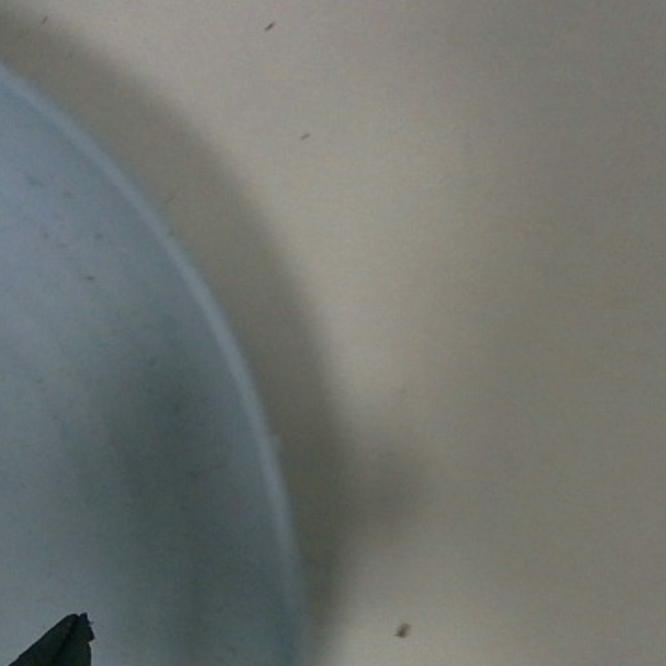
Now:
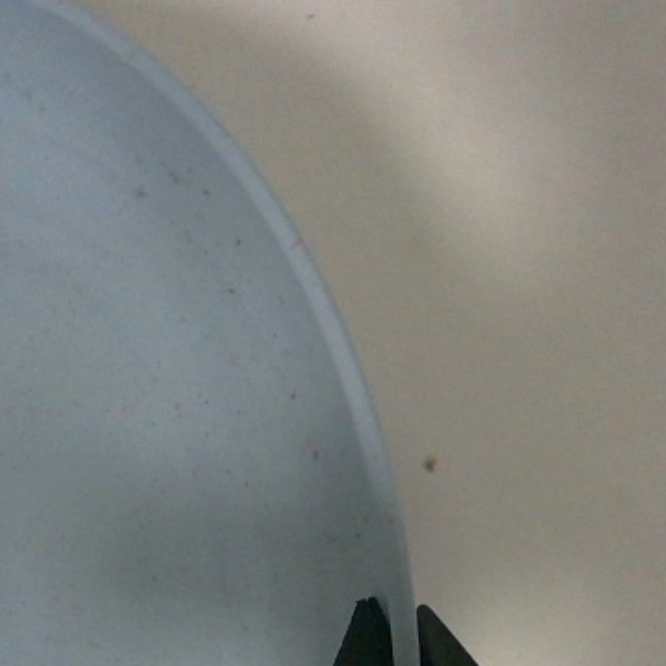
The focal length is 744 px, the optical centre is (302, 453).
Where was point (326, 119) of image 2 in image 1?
[324, 268]
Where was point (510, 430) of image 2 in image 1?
[490, 601]
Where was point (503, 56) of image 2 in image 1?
[504, 221]
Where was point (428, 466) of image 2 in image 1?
[400, 633]
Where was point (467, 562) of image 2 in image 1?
out of view
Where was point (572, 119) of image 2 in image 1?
[567, 292]
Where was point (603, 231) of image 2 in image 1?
[591, 408]
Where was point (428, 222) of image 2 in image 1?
[421, 383]
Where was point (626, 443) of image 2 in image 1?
[600, 621]
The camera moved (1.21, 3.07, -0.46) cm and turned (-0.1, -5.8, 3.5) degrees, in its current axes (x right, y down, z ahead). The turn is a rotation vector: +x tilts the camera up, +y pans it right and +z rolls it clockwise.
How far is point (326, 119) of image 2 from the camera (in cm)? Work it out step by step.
Same point in image 1: (324, 268)
Lens distortion: small
Corrected for the turn = (324, 268) rotated by (0.1, 5.8, -3.5) degrees = (388, 262)
Shift in y = 262 - 119 = 143 px
Pixels from centre = 262 - 453 = -191 px
Depth = (focal length · move down - pixels from centre · move ahead) / shift = (744 · 3.07 - (-191) · (-0.46)) / 143 = (2284.08 - 87.86) / 143 = 2196.22 / 143 = 15.4 cm
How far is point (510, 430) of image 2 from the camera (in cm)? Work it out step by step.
Same point in image 1: (490, 601)
Lens distortion: small
Corrected for the turn = (490, 601) rotated by (0.1, 5.8, -3.5) degrees = (581, 590)
Shift in y = 590 - 430 = 160 px
Pixels from centre = 590 - 453 = 137 px
Depth = (focal length · move down - pixels from centre · move ahead) / shift = (744 · 3.07 - 137 · (-0.46)) / 160 = (2284.08 - (-63.02)) / 160 = 2347.1 / 160 = 14.7 cm
